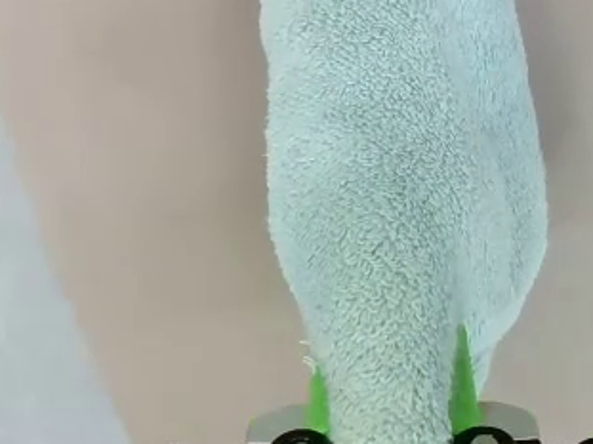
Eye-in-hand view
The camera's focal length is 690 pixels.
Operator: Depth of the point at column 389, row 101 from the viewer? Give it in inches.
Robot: Somewhere near 6.0 inches.
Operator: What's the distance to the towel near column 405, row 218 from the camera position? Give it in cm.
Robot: 13.9 centimeters from the camera.
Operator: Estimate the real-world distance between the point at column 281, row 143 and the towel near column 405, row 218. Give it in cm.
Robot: They're about 3.5 centimeters apart.
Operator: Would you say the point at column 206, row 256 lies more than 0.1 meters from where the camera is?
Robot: yep
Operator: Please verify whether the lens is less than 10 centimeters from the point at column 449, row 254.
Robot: nope
